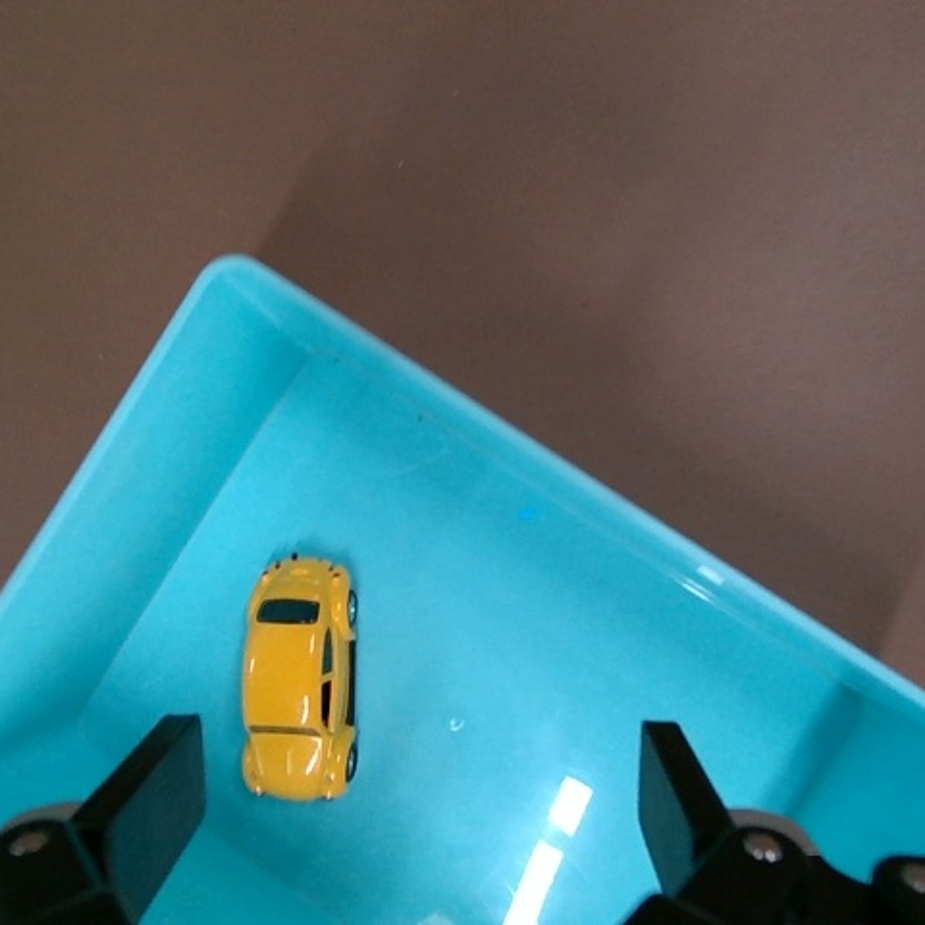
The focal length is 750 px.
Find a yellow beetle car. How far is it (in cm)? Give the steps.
Location: (299, 692)
Edge pixels: (300, 557), (300, 798)
Span in the image = 798 - 557 = 241 px
True span ≈ 10.3 cm
Distance = focal length · true span / span in the image = 750 · 10.3 / 241 = 32.1 cm
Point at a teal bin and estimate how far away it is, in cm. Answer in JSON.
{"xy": [538, 617], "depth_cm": 33.9}
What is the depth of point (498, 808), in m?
0.34
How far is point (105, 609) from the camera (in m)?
0.32
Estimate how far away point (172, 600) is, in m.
0.35
